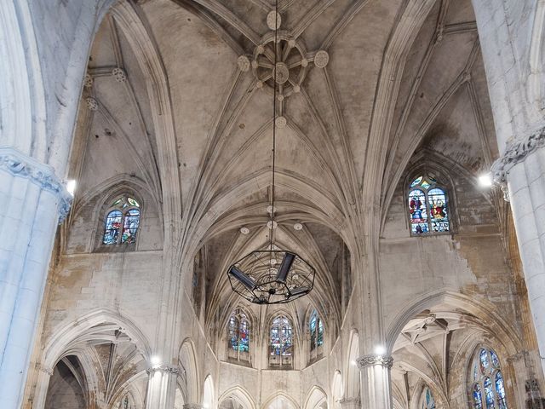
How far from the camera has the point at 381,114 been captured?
776 inches

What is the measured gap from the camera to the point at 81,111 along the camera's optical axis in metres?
20.5

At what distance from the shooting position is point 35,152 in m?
9.04

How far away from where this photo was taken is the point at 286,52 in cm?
1934

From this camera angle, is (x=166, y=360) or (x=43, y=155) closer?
(x=43, y=155)

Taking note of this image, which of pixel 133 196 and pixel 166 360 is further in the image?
pixel 133 196

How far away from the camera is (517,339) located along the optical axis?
57.8 feet

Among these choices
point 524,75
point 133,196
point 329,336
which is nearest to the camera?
point 524,75

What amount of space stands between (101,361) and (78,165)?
8637mm

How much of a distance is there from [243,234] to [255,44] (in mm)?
9795

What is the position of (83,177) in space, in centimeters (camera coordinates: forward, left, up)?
(2212, 659, 94)

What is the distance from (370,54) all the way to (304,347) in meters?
16.8

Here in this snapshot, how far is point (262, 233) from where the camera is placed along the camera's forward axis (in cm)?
2675

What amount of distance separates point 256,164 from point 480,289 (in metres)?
8.60

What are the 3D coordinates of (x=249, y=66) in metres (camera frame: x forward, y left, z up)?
(19.67, 0.70, 4.30)

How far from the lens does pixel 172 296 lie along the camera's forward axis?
19.5 m

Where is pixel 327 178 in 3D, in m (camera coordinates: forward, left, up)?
(21.55, -1.87, 0.88)

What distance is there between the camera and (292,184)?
73.8 feet

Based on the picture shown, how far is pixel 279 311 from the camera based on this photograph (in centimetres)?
3262

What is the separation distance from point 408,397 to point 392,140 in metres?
13.1

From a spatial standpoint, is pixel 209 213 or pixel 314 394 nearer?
pixel 209 213

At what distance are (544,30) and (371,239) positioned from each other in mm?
11534

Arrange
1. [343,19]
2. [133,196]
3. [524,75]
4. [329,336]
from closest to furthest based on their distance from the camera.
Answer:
[524,75] → [343,19] → [133,196] → [329,336]
